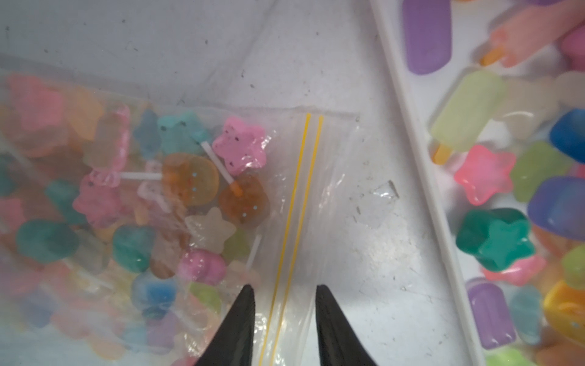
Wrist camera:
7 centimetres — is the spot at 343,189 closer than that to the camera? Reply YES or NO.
NO
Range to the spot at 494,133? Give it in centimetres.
7.9 centimetres
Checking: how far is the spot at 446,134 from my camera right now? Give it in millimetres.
82 millimetres
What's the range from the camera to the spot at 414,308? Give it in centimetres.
10.1 centimetres
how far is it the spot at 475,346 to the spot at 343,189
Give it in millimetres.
90 millimetres
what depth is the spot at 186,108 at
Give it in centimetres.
9.9 centimetres
